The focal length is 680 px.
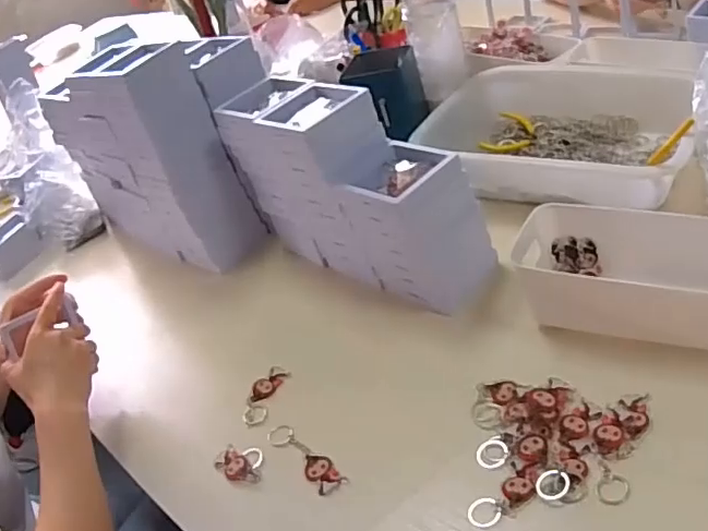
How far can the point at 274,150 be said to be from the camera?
0.670m

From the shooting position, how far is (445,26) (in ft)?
2.821

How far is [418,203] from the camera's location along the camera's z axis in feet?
1.949

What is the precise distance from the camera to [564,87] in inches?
33.02

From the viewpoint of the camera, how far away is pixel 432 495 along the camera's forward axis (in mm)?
501

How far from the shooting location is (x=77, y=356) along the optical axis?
0.620 m

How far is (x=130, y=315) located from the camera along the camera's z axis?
84.5 cm

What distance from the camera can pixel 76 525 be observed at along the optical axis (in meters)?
0.495

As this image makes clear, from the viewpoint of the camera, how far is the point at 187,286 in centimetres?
85.4
